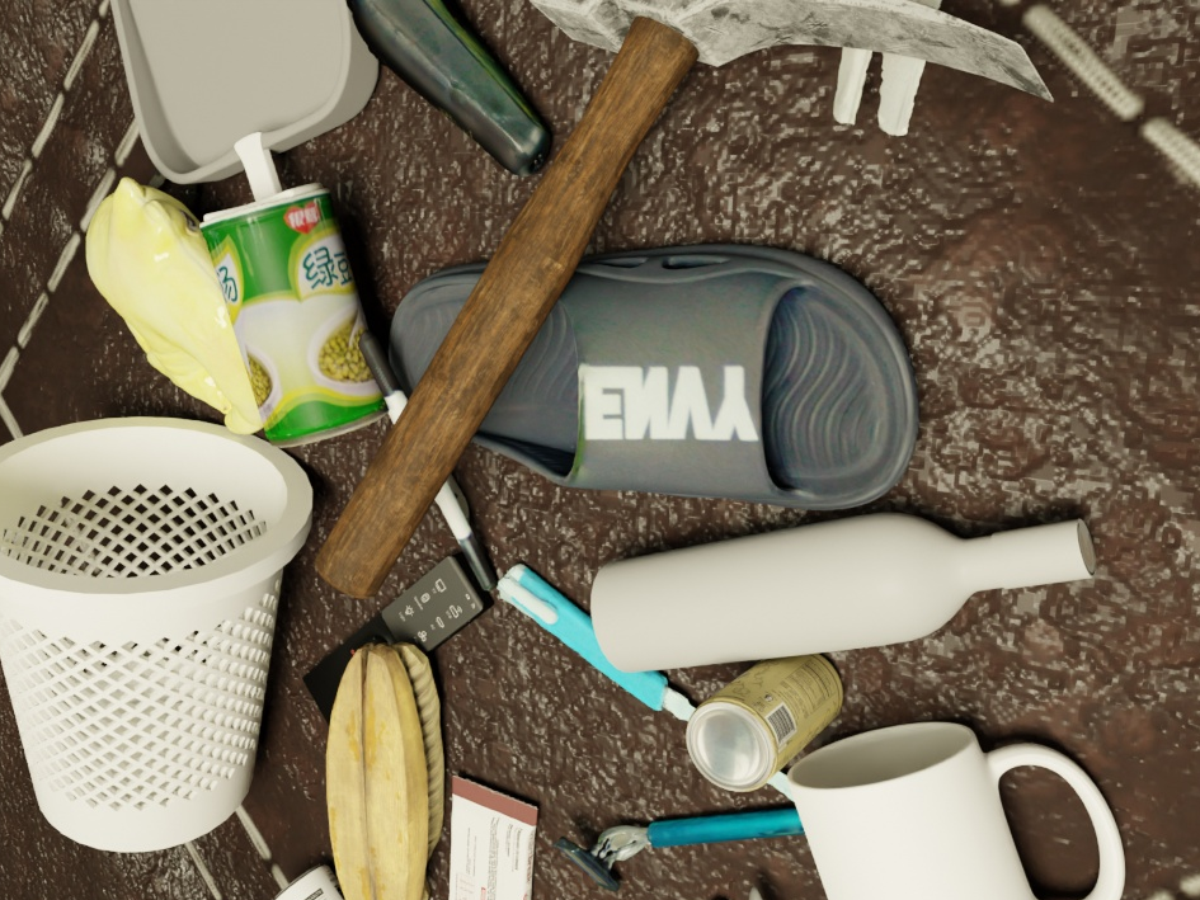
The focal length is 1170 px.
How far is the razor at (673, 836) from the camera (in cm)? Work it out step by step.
Edges: (578, 866), (796, 811)
Actual size across the line of sight ≈ 10.7 cm
Apparent size = √((796 − 578)² + (866 − 811)²) = 225 px
Depth = focal length × actual size / apparent size = 1170 × 10.7 / 225 = 55.6 cm
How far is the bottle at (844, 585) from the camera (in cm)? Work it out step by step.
Edges: (589, 616), (1092, 550)
Actual size across the line of sight ≈ 20.7 cm
Apparent size = √((1092 − 589)² + (616 − 550)²) = 507 px
Depth = focal length × actual size / apparent size = 1170 × 20.7 / 507 = 47.8 cm
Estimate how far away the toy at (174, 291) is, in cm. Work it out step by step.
Edges: (128, 177), (230, 430)
Actual size across the line of sight ≈ 15.8 cm
Apparent size = √((230 − 128)² + (430 − 177)²) = 273 px
Depth = focal length × actual size / apparent size = 1170 × 15.8 / 273 = 67.7 cm
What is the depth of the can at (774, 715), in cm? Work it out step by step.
Edges: (702, 775), (825, 657)
Actual size across the line of sight ≈ 7.1 cm
Apparent size = √((825 − 702)² + (775 − 657)²) = 170 px
Depth = focal length × actual size / apparent size = 1170 × 7.1 / 170 = 48.9 cm
